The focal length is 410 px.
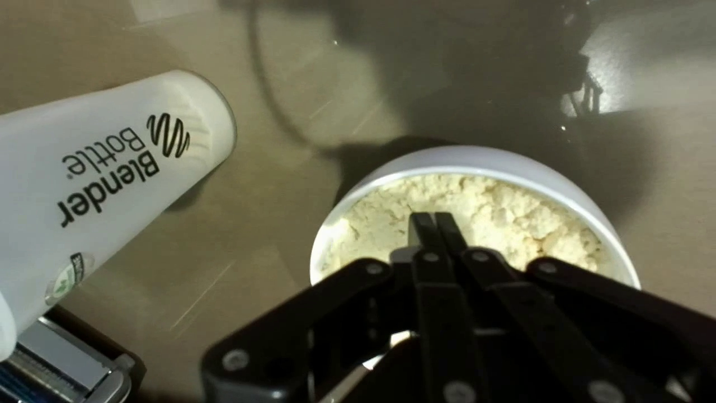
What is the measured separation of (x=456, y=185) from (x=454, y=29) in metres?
0.082

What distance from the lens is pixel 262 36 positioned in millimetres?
243

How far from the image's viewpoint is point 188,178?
0.243 metres

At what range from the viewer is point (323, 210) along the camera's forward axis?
29.5 cm

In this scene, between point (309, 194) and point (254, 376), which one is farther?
point (309, 194)

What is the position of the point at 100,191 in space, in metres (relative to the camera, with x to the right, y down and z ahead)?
(-0.116, -0.005, 0.183)

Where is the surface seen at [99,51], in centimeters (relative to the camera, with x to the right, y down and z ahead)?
(-18.0, -10.4, 28.4)

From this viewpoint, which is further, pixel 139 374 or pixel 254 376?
pixel 139 374

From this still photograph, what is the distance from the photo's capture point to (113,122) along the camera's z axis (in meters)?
0.200

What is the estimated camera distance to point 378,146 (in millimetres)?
256

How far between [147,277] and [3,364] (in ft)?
0.620

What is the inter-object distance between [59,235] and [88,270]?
0.028 meters

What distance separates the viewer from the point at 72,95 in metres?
0.312

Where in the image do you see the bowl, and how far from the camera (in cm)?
(475, 158), 18.2 cm

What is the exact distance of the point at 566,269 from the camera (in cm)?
11.9

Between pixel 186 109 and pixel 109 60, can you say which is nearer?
pixel 186 109

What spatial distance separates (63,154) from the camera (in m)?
0.174

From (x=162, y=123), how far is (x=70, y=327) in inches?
15.58
